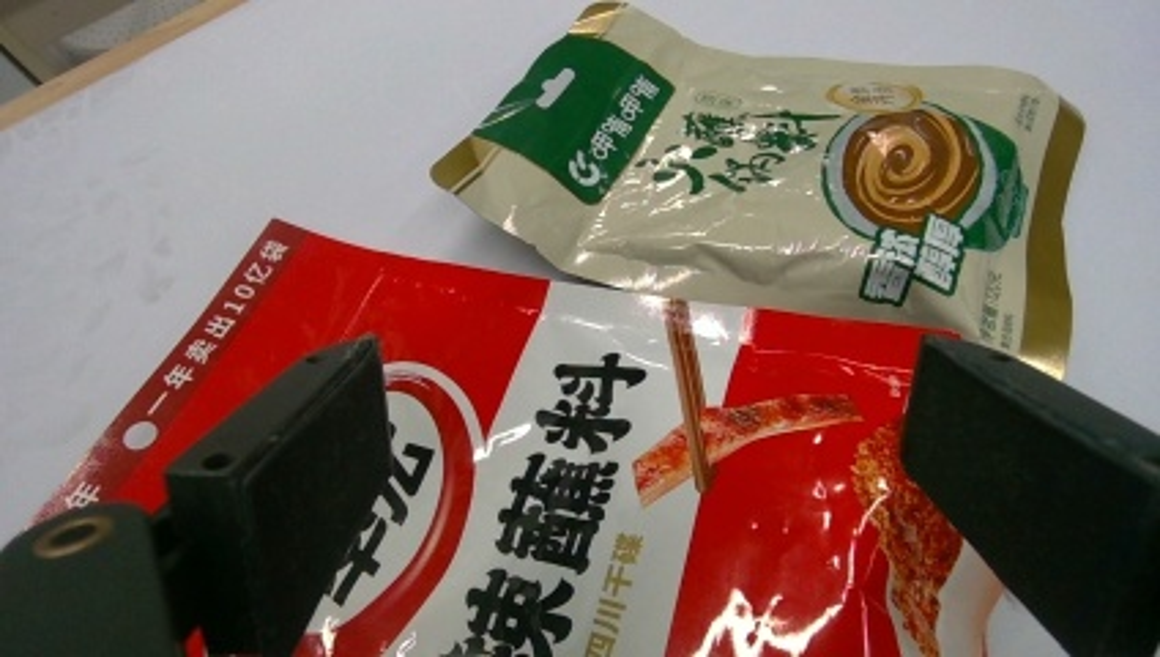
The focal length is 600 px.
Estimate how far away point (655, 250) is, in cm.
17.6
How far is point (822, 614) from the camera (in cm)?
10.9
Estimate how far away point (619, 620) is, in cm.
11.9
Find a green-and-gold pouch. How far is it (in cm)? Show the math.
Location: (794, 176)
Endpoints: (490, 114), (1061, 229)
Size in the image = sqrt((1061 - 490)^2 + (229 - 114)^2) = 582 px
Actual size ≈ 17.5 cm
Distance from the camera = focal length * actual size / size in the image = 600 * 17.5 / 582 = 18.0 cm
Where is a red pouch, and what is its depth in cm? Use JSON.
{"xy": [616, 453], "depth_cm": 14.0}
